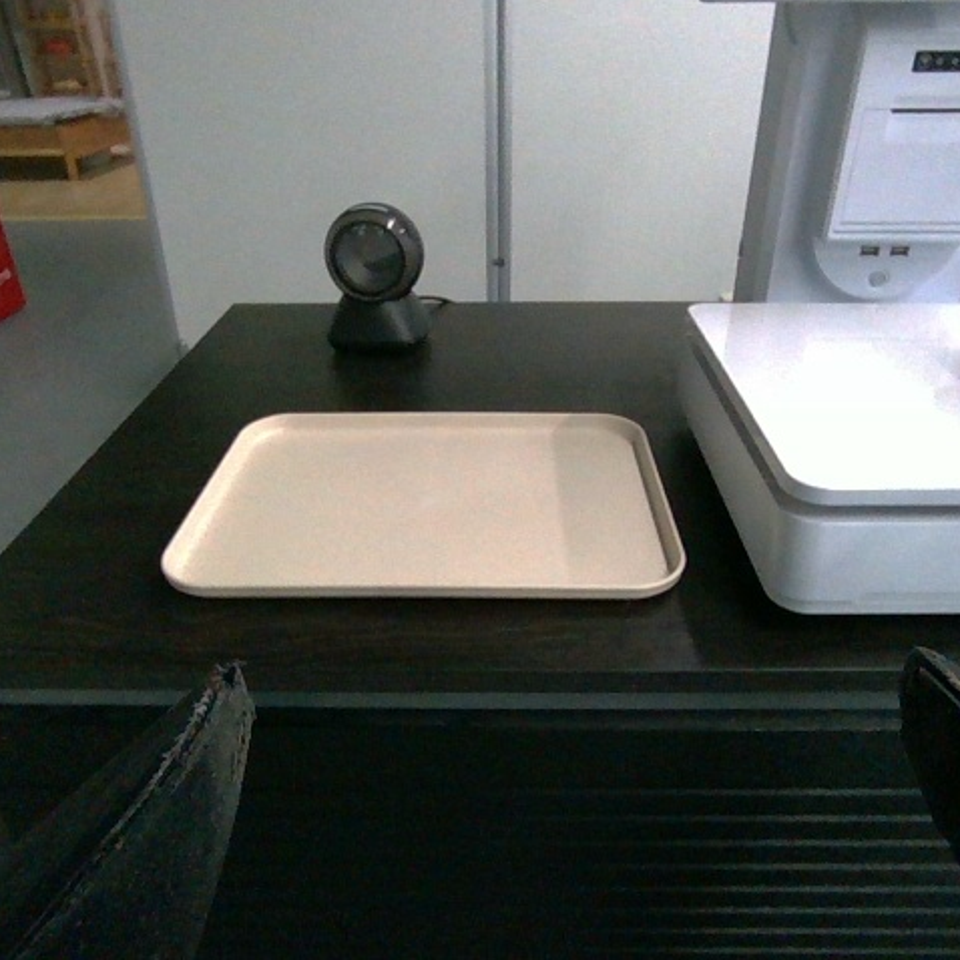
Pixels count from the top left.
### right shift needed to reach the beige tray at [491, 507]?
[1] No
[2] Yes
[1] No

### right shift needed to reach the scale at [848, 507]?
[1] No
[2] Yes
[2] Yes

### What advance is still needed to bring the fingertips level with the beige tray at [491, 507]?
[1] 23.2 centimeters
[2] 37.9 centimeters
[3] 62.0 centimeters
[2] 37.9 centimeters

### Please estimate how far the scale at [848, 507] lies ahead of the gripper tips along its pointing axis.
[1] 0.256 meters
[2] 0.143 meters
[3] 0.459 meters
[1] 0.256 meters

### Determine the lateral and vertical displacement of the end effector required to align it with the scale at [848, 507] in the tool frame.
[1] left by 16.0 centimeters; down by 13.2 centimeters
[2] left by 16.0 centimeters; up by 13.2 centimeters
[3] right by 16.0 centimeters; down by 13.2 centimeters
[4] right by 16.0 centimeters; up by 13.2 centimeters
[3] right by 16.0 centimeters; down by 13.2 centimeters

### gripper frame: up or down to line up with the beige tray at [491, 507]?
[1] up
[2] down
[2] down

